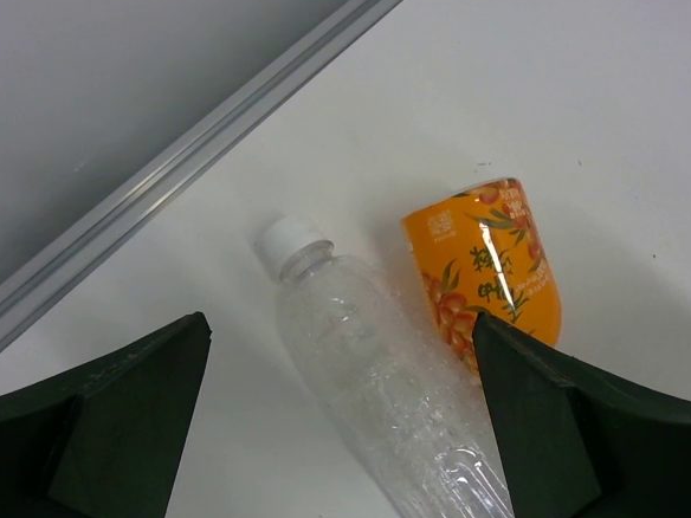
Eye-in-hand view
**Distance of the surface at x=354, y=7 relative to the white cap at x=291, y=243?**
23.7cm

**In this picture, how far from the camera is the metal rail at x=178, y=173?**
30.5cm

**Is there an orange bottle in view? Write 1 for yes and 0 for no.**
1

